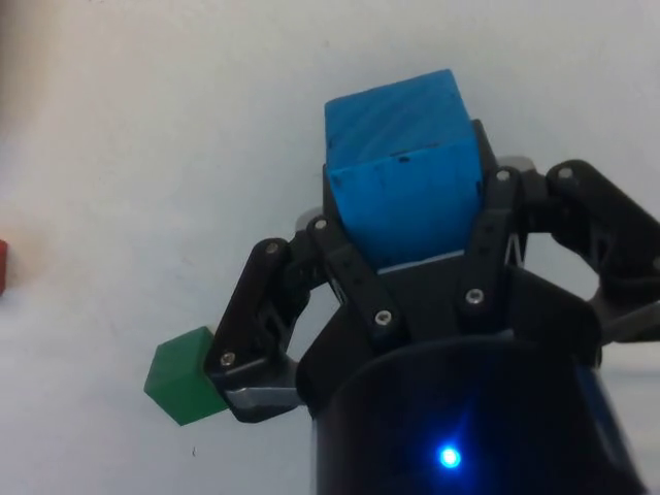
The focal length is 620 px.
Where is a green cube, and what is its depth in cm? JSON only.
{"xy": [184, 383], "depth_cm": 48.2}
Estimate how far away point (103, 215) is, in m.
0.451
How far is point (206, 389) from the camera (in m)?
0.486
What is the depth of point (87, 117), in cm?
40.7
